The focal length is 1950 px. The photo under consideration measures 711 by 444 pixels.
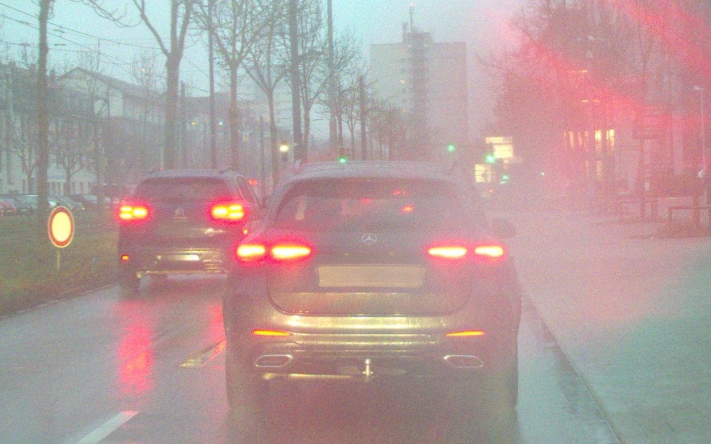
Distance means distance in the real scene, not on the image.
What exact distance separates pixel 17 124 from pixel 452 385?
1814 cm

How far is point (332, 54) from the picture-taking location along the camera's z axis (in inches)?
451

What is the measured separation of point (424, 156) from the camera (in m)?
11.4

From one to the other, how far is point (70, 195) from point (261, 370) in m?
17.4

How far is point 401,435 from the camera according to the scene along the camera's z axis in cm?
1134

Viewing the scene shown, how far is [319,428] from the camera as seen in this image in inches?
449

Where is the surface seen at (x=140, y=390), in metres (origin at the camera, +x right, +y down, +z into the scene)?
(-1.24, 0.97, 11.33)

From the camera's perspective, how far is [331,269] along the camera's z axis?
11.5 metres

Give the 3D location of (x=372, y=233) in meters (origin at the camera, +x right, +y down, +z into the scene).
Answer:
(0.10, 0.07, 11.43)

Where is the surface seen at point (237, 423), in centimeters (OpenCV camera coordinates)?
(-69, 117, 1139)

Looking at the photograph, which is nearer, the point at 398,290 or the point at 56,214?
the point at 398,290

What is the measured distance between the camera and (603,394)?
11336mm

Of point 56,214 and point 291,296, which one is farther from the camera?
point 56,214

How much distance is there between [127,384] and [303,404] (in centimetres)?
103

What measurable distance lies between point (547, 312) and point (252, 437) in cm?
187

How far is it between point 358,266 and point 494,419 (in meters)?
1.19

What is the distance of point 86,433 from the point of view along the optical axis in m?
11.3

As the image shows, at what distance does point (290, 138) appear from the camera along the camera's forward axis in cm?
1142

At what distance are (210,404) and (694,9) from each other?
32755mm

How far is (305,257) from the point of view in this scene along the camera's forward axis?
11466 millimetres

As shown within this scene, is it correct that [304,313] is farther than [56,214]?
No
